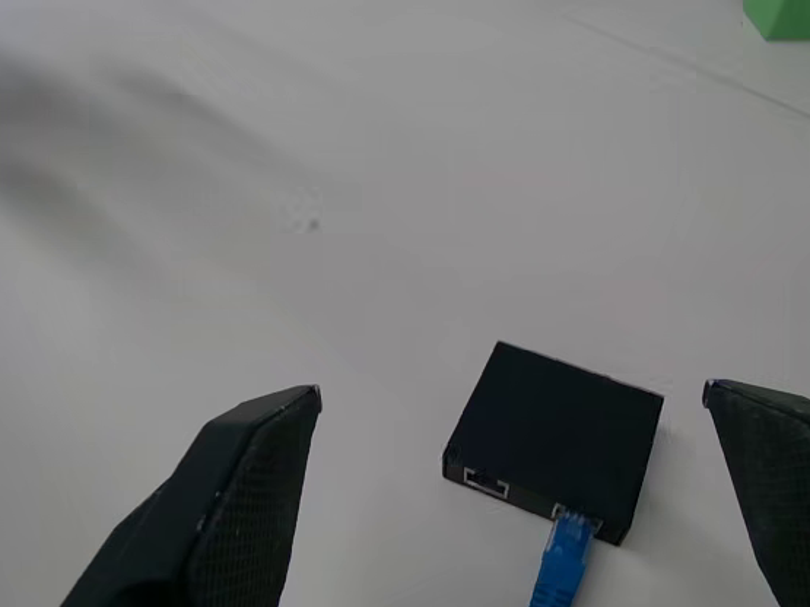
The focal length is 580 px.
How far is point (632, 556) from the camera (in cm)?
15.9
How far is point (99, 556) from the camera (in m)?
0.061
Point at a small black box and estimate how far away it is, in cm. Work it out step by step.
Pixel: (552, 437)
Edge pixels: (465, 409), (644, 472)
Size in pixels = √((644 − 465)² + (472 − 409)²) = 190 px
Actual size ≈ 5.3 cm
Depth = focal length × actual size ÷ size in pixels = 580 × 5.3 ÷ 190 = 16.2 cm
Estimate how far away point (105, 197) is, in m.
0.263
